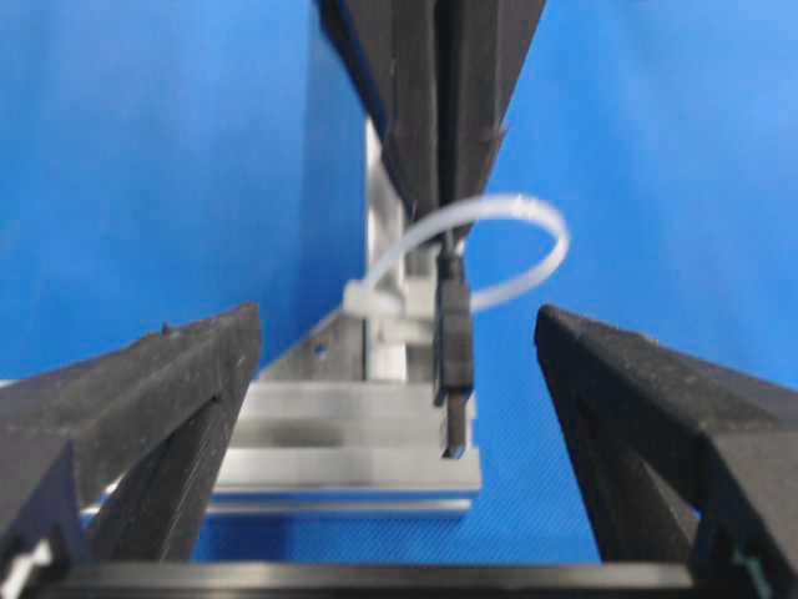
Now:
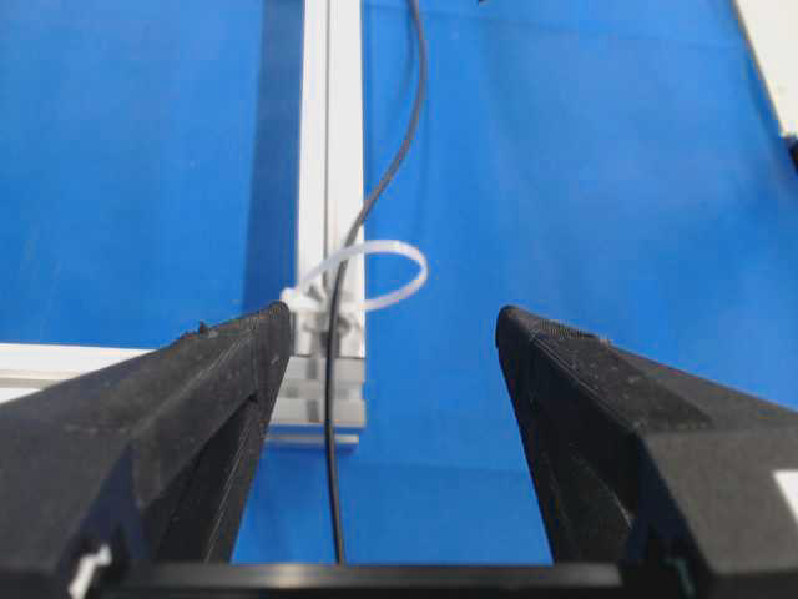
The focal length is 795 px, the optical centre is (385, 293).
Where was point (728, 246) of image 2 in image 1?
out of view
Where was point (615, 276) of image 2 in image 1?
out of view
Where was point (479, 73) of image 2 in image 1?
out of view
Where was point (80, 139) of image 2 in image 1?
[79, 101]
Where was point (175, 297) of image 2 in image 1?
[202, 303]
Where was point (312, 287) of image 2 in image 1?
[388, 278]
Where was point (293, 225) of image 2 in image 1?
[363, 196]
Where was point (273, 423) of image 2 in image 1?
[339, 488]
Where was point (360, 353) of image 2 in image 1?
hidden
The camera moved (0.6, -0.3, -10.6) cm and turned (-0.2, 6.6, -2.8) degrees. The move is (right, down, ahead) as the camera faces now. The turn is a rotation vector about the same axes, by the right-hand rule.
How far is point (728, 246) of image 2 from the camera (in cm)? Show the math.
Match in image 1: out of view, so can't triangulate
Estimated depth ≈ 41.9 cm
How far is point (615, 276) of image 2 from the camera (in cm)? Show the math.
Match in image 1: out of view, so can't triangulate
Estimated depth ≈ 39.5 cm
